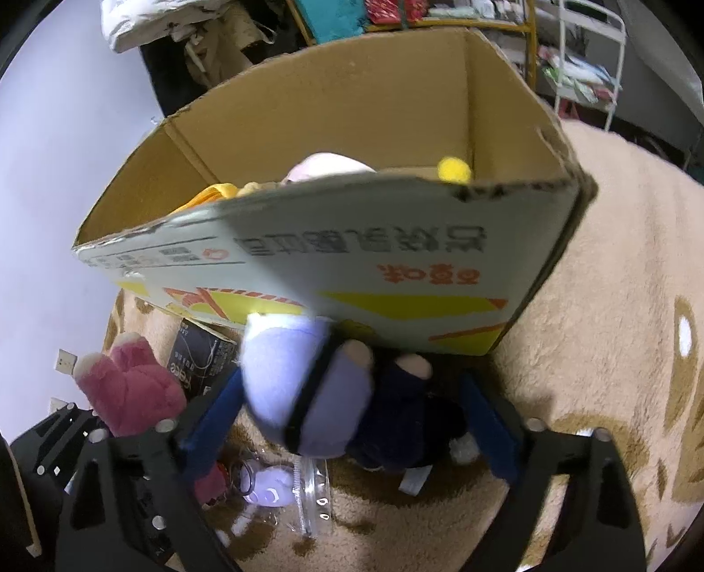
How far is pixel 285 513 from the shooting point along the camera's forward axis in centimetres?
11.5

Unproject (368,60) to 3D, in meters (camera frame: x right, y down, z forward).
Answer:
(0.010, -0.134, 0.122)

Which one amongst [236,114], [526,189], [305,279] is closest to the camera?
[526,189]

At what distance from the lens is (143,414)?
97 millimetres

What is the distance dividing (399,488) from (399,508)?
1.2 centimetres

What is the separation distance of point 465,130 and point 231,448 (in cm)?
25.7

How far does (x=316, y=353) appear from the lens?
96mm

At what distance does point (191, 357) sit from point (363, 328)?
119 mm

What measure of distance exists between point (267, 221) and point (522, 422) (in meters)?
0.093

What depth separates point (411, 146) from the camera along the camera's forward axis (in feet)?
0.571

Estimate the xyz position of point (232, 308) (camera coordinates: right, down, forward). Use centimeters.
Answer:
(-5.4, 1.0, 11.5)

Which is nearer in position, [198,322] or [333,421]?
[333,421]

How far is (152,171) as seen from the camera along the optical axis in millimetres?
169

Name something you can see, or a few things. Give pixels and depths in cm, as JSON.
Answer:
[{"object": "black carton", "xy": [195, 357], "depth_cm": 14.9}, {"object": "box", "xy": [329, 126], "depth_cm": 17.1}]

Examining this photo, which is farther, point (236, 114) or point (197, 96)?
point (197, 96)

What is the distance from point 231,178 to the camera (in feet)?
0.767

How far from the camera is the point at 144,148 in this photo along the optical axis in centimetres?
15.5

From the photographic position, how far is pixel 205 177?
0.743 ft
